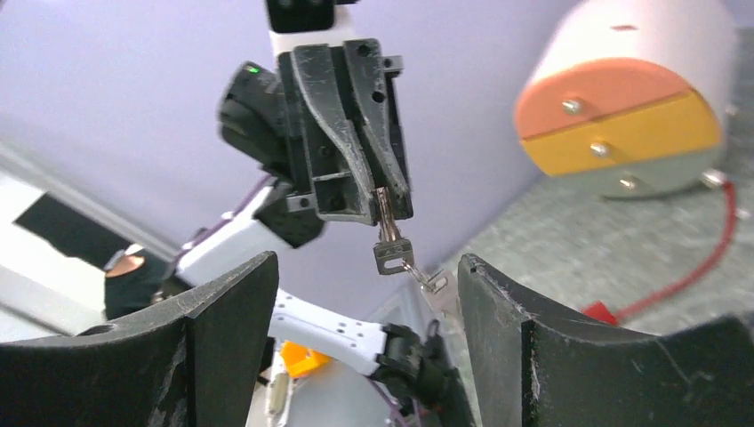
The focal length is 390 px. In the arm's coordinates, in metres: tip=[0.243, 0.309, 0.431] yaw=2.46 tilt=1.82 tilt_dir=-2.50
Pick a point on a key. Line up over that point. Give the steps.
Key: at (394, 249)
Going straight down, the gripper lands: below the picture
Error right in the picture: about -0.002 m
Error up in the picture: about 0.027 m
Picture right, in the arm's axes = (cos(yaw), sin(yaw)) = (cos(2.46), sin(2.46)) = (-0.777, 0.630)
Picture up, in the arm's axes = (-sin(yaw), cos(yaw)) = (-0.630, -0.777)
Move = error right * picture right + error up * picture up = -0.002 * (-0.777, 0.630) + 0.027 * (-0.630, -0.777) = (-0.015, -0.022) m
New position = tip + move = (0.243, 0.309) + (-0.015, -0.022) = (0.228, 0.287) m
Length of the move = sqrt((-0.015)^2 + (-0.022)^2) = 0.027 m
Already lined up (within 0.02 m)? 0.027 >= 0.02, so no
